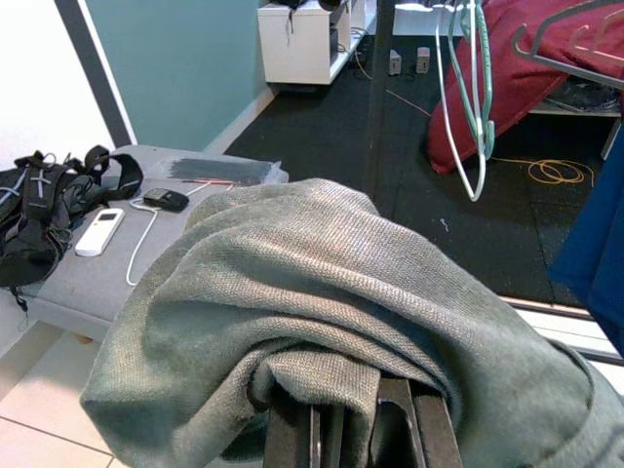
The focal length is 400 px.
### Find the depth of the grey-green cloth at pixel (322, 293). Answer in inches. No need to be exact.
Depth: 3in.

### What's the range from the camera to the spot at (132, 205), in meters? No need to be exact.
The spot at (132, 205) sits about 0.90m away.

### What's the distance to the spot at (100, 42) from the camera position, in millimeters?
Around 1088mm.

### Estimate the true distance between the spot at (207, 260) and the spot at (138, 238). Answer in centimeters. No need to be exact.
Roughly 81cm in a straight line.

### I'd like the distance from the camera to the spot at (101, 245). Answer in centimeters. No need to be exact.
Somewhere near 79cm.

